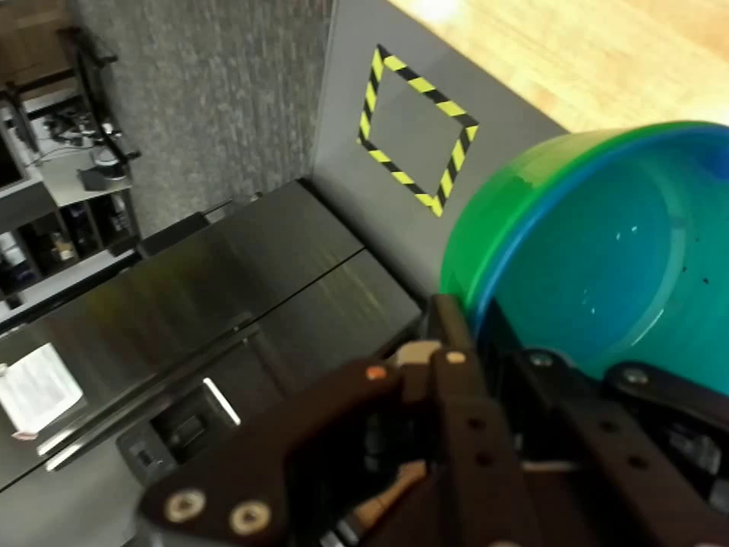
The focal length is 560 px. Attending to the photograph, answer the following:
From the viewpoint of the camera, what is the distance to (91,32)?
384.6 cm

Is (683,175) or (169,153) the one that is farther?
(169,153)

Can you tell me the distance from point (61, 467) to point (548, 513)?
203.5 cm

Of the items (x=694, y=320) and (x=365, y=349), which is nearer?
(x=694, y=320)

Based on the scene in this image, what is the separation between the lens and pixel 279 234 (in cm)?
250.0

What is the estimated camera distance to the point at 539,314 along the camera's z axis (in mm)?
222

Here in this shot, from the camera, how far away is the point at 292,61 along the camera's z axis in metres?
2.31

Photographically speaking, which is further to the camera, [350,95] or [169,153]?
[169,153]

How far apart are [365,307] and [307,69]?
1006 mm

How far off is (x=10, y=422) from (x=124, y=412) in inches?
13.25

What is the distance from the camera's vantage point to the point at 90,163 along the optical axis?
459.3 cm

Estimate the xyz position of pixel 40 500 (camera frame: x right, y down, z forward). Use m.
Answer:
(-0.991, 0.695, 1.711)

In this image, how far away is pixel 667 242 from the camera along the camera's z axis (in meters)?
0.21

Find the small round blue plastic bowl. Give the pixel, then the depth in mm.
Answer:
[635,258], 217 mm

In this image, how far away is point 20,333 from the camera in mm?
1966

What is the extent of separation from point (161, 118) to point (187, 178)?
1.446 ft

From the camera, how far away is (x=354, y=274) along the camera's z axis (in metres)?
2.45

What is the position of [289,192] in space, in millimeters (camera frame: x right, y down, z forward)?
(-357, -386, 2662)
